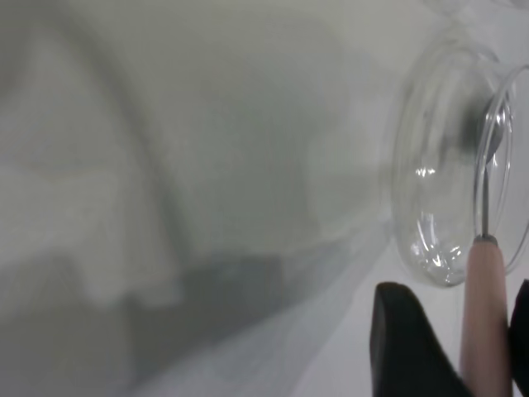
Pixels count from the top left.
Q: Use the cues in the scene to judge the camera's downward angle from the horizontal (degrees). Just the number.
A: 42
